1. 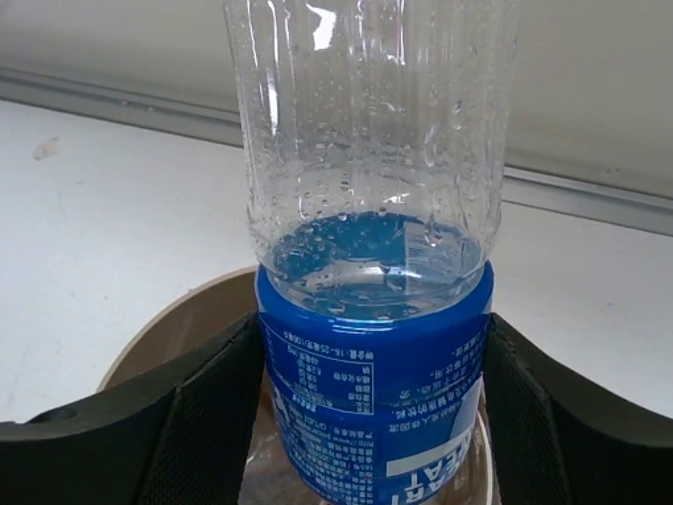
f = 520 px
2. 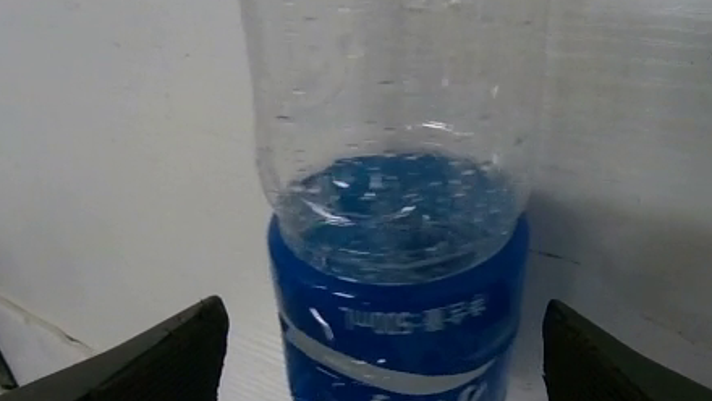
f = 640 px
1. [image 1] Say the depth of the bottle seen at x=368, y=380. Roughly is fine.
approximately 12 cm
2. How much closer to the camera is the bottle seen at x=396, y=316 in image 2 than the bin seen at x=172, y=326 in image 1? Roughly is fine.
12 cm
